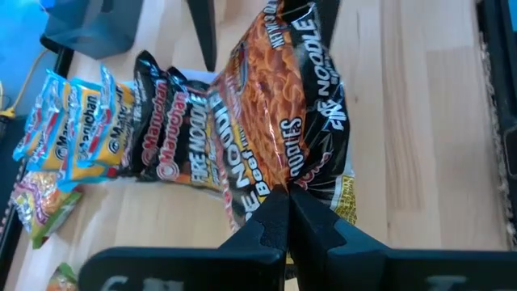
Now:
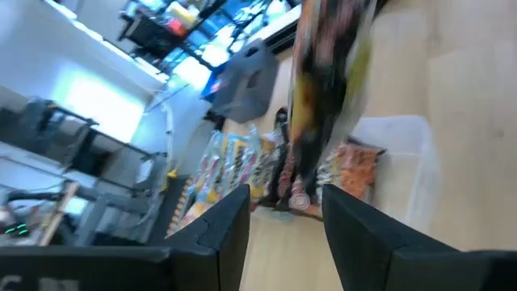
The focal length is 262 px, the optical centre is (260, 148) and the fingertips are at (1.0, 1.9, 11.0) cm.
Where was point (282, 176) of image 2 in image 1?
[145, 141]
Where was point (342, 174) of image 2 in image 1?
[216, 138]
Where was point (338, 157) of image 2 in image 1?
[211, 120]
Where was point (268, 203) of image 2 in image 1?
[129, 173]
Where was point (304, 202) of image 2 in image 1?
[173, 171]
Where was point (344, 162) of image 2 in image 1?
[221, 125]
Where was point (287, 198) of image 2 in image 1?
[154, 166]
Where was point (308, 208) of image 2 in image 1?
[179, 177]
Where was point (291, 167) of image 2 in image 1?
[156, 130]
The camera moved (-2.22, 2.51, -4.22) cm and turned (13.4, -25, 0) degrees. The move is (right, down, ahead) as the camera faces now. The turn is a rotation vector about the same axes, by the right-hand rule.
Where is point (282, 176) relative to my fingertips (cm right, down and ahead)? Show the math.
Match in image 1: (145, 141)
Lens distortion: small
With the camera's turn undone = (145, 141) rotated by (-13.4, 25, 0) degrees = (265, 202)
Parallax in y = 202 - 176 = 26 px
Pixels from centre = 202 - 148 = 54 px
Depth = (focal length · move down - pixels from centre · move ahead) / parallax = (262 · 2.51 - 54 · (-4.22)) / 26 = (657.62 - (-227.88)) / 26 = 885.5 / 26 = 34.1 cm
Right of the camera = (x - centre x) · depth / focal length = (282 - 260) · 34.1 / 262 = 2.9 cm
Down from the camera = (y - centre y) · depth / focal length = (176 - 148) · 34.1 / 262 = 3.6 cm
Offset = (right, down, depth) - fingertips = (2.9, 3.6, 34.1) - (1.0, 1.9, 11.0) = (1.9, 1.7, 23.1) cm
Is that point where the fingertips would close? no
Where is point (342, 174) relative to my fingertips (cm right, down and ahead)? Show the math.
Match in image 1: (216, 138)
Lens distortion: small
With the camera's turn undone = (216, 138) rotated by (-13.4, 25, 0) degrees = (333, 201)
Parallax in y = 201 - 174 = 27 px
Pixels from centre = 201 - 148 = 53 px
Depth = (focal length · move down - pixels from centre · move ahead) / parallax = (262 · 2.51 - 53 · (-4.22)) / 27 = (657.62 - (-223.66)) / 27 = 881.28 / 27 = 32.6 cm
Right of the camera = (x - centre x) · depth / focal length = (342 - 260) · 32.6 / 262 = 10.2 cm
Down from the camera = (y - centre y) · depth / focal length = (174 - 148) · 32.6 / 262 = 3.2 cm
Offset = (right, down, depth) - fingertips = (10.2, 3.2, 32.6) - (1.0, 1.9, 11.0) = (9.2, 1.3, 21.6) cm
Is that point where the fingertips would close? no
